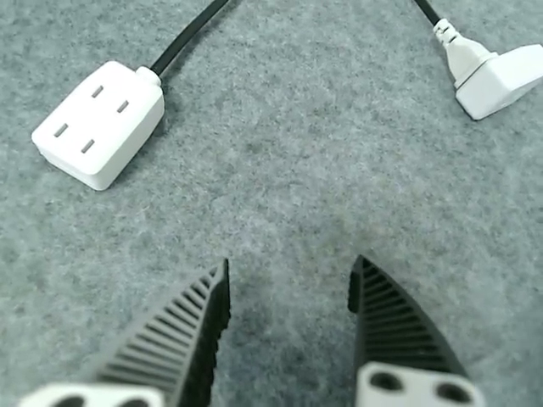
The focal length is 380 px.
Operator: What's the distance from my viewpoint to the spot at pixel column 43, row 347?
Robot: Roughly 12.9cm from the viewpoint.
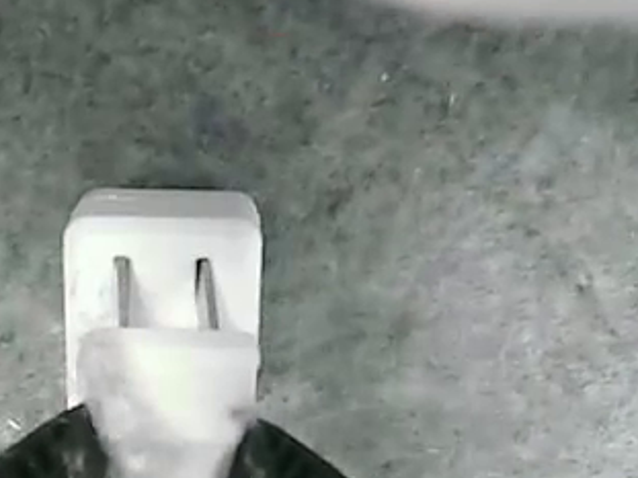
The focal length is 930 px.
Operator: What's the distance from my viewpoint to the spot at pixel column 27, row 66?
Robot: Roughly 14.5cm from the viewpoint.
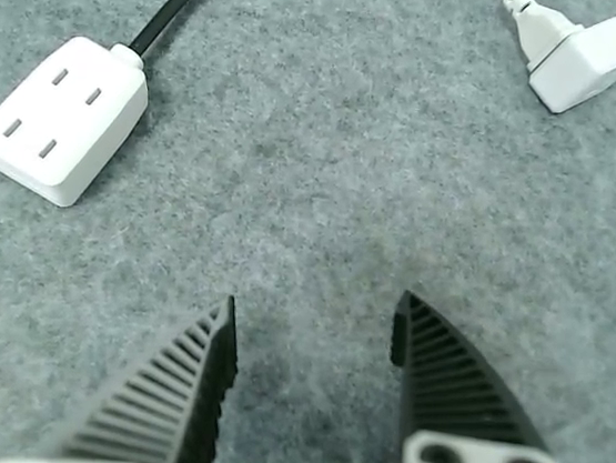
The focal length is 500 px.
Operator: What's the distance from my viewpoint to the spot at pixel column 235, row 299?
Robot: Roughly 14.9cm from the viewpoint.
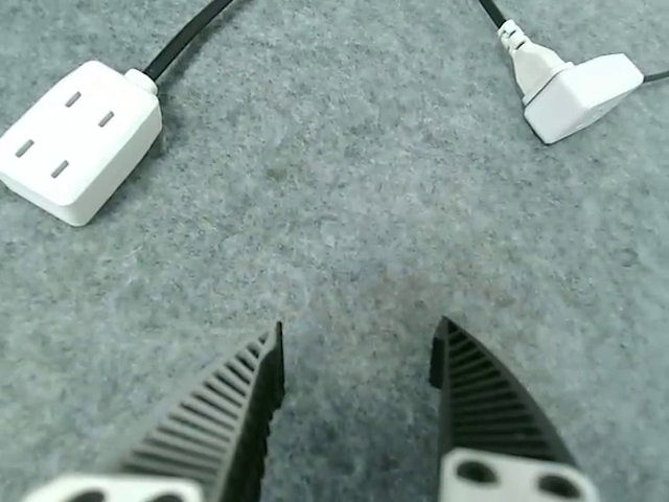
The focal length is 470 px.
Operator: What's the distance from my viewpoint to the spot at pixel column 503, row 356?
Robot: Roughly 16.4cm from the viewpoint.
